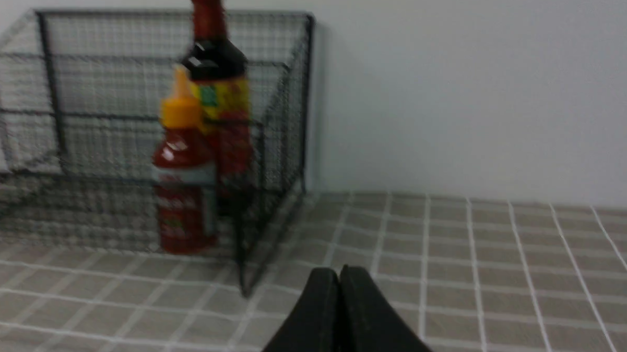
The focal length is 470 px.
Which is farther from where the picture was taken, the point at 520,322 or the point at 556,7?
the point at 556,7

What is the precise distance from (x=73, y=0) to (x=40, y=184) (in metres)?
0.250

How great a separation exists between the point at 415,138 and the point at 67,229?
0.429 metres

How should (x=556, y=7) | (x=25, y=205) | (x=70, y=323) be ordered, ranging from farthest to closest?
(x=25, y=205), (x=556, y=7), (x=70, y=323)

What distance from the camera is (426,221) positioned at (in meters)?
0.566

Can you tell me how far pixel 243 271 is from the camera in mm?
430

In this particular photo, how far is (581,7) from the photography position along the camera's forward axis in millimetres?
493

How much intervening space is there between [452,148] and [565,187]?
0.145 metres

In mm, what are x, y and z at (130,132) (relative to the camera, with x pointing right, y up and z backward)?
(-257, 62, -668)

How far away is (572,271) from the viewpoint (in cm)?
47.5

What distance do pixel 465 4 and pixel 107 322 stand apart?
472mm

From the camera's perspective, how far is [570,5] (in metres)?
0.494

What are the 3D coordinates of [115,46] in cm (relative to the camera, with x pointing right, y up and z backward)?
(-25.8, 16.9, -62.1)

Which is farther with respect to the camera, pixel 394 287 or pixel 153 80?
pixel 153 80

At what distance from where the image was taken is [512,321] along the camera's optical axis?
0.408 meters

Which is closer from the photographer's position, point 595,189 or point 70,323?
point 70,323

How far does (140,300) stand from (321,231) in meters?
0.207

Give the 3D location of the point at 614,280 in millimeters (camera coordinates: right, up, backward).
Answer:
(294, -102, -463)

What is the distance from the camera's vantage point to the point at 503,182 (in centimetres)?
59.4

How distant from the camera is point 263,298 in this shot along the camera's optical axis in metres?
0.436

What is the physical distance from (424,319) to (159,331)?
0.735 ft

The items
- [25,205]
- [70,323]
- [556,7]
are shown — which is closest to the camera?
[70,323]

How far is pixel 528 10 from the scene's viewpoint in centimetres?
50.4
